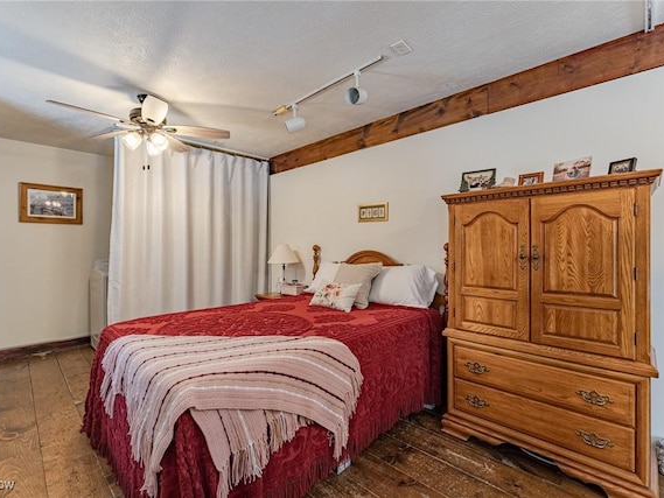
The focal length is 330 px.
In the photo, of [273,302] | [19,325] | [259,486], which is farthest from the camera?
[19,325]

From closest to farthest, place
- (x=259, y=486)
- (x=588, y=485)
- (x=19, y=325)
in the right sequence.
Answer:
1. (x=259, y=486)
2. (x=588, y=485)
3. (x=19, y=325)

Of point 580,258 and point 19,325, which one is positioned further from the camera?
point 19,325

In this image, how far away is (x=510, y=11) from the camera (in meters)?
1.78

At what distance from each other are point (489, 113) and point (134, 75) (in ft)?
8.62

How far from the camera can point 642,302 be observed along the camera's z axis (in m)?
1.65

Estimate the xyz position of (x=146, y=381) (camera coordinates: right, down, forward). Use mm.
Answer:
(-773, 553, 1364)

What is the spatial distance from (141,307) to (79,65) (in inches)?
93.2

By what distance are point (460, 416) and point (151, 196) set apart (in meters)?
3.68

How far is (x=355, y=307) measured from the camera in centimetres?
275

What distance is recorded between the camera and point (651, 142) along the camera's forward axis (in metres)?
2.00

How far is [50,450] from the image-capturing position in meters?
1.96

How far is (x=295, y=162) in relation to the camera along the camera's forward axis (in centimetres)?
431

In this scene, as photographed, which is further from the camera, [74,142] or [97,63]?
[74,142]

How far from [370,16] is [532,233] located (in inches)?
59.6

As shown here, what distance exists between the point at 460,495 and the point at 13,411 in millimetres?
3125

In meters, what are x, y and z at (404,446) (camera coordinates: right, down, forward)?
(0.45, 1.24, 2.11)

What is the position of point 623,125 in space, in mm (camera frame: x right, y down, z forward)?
(1787, -759, 2093)

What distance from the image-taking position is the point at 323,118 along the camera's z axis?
323 cm

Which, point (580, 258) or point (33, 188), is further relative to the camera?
point (33, 188)

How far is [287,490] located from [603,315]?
179cm

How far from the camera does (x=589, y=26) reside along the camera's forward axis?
1.93 meters

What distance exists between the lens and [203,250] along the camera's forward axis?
411cm
